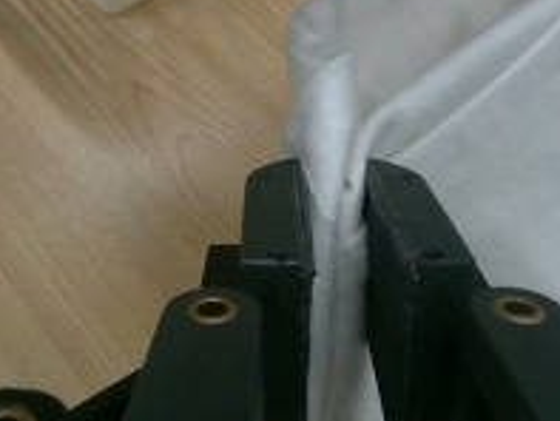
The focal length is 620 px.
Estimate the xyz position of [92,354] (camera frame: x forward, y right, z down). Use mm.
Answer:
(185, -55, 42)

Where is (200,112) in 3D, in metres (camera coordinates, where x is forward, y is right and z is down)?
(0.228, -0.030, -0.037)

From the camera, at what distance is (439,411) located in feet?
0.26

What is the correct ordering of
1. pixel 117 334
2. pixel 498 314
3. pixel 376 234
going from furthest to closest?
pixel 117 334, pixel 376 234, pixel 498 314

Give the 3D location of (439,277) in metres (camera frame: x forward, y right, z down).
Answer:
(0.075, 0.019, 0.008)

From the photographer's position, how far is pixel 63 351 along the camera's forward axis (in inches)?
7.27

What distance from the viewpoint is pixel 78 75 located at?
0.755ft

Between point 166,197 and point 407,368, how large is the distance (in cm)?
14.5

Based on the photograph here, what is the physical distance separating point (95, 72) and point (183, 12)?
0.150 feet

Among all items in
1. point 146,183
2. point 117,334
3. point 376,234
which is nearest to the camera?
point 376,234

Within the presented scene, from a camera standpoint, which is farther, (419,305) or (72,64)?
(72,64)

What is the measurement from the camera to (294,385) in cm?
8.0

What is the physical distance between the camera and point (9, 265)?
0.20 meters

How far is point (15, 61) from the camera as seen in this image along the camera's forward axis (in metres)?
0.23

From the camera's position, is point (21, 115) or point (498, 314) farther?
point (21, 115)

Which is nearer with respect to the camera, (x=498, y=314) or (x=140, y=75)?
(x=498, y=314)

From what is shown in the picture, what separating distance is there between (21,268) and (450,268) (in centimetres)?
15.8

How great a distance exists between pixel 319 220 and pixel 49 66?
0.17m

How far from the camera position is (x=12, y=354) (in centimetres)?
18.3

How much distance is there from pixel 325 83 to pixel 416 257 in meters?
0.05

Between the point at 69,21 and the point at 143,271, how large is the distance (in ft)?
0.37

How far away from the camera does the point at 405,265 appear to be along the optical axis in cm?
7.7

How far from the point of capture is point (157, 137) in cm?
22.1
